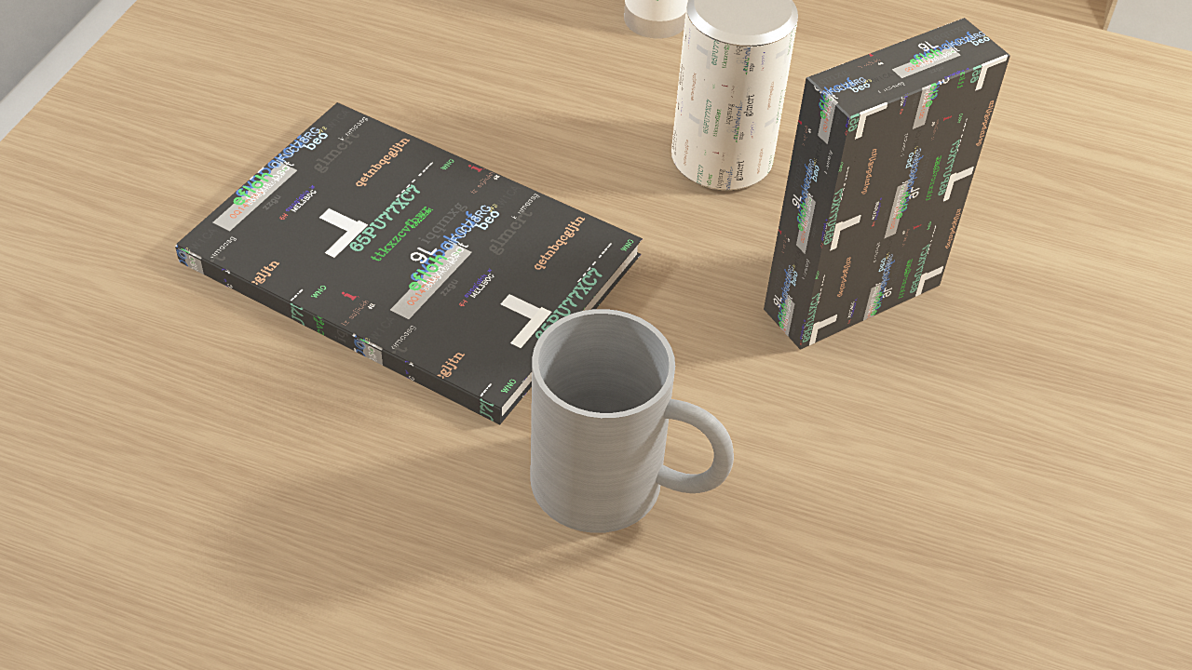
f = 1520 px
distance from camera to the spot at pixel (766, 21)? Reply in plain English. That's 0.885 metres.
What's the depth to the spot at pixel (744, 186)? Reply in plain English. Looks like 0.962 metres.
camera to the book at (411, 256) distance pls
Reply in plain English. About 0.897 metres from the camera.
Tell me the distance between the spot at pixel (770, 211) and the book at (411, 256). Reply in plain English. The distance is about 0.229 metres.
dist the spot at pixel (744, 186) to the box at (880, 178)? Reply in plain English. About 0.171 metres, straight-line.
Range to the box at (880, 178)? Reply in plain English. About 0.800 metres.
